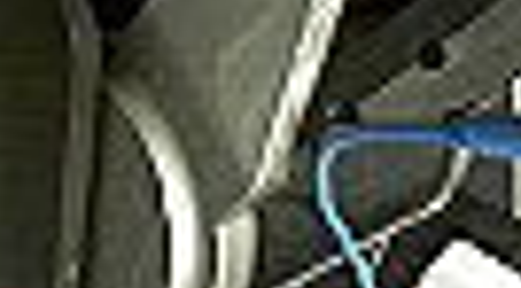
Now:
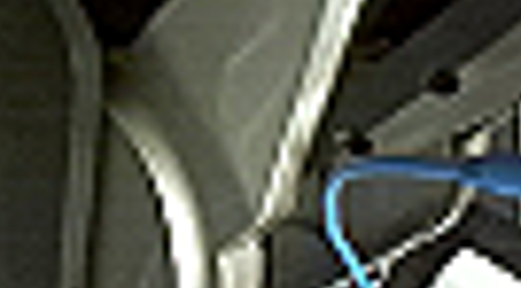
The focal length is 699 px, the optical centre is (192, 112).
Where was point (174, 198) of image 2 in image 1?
[173, 176]
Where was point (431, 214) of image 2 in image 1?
[423, 190]
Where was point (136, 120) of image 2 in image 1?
[134, 98]
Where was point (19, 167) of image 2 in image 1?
[19, 144]
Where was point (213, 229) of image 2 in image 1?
[208, 206]
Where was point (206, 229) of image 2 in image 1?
[201, 206]
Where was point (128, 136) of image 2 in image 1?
[128, 114]
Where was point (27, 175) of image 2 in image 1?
[27, 152]
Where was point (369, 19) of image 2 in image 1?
out of view
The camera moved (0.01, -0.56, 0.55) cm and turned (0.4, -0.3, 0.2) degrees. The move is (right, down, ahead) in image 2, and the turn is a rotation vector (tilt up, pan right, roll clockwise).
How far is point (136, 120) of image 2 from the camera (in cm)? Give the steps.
In image 1: (134, 98)
Lens distortion: small
Corrected for the turn = (134, 98) rotated by (-0.4, 0.3, -0.2) degrees = (138, 103)
Parallax in y = 103 − 120 = -17 px
Pixels from centre = 103 − 112 = -9 px
Depth = (focal length × move down − pixels from centre × move ahead) / parallax = (699 × (-0.56) − (-9) × 0.55) / (-17) = (-391.44 − (-4.95)) / (-17) = -386.49 / (-17) = 22.7 cm
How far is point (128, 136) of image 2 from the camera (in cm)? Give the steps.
In image 1: (128, 114)
Lens distortion: small
Corrected for the turn = (128, 114) rotated by (-0.4, 0.3, -0.2) degrees = (132, 119)
Parallax in y = 119 − 136 = -17 px
Pixels from centre = 119 − 112 = 7 px
Depth = (focal length × move down − pixels from centre × move ahead) / parallax = (699 × (-0.56) − 7 × 0.55) / (-17) = (-391.44 − 3.85) / (-17) = -395.29 / (-17) = 23.3 cm
